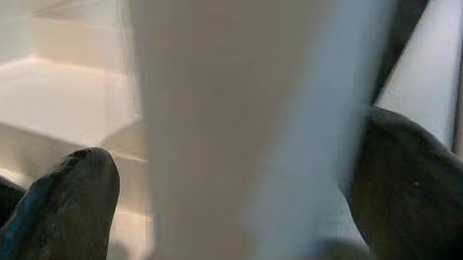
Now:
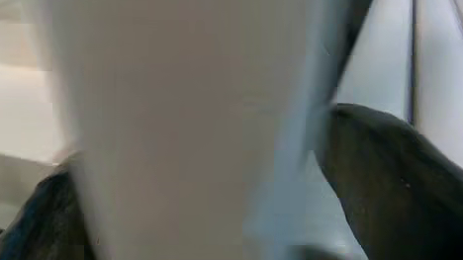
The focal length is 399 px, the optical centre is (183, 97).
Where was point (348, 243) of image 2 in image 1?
hidden
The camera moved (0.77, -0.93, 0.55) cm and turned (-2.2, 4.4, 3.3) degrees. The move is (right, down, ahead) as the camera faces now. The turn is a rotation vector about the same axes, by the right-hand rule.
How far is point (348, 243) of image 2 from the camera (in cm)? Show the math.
In image 1: hidden, so can't triangulate
Estimated depth ≈ 8.2 cm
